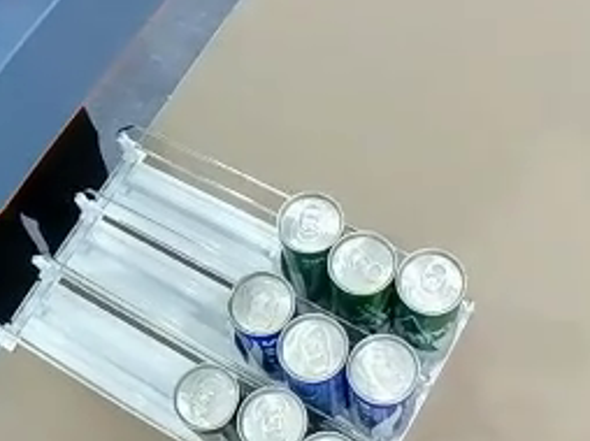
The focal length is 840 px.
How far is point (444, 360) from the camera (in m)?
0.70
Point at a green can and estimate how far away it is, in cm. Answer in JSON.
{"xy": [433, 277], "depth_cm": 59.1}
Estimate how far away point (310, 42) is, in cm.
85.3
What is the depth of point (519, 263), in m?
0.72
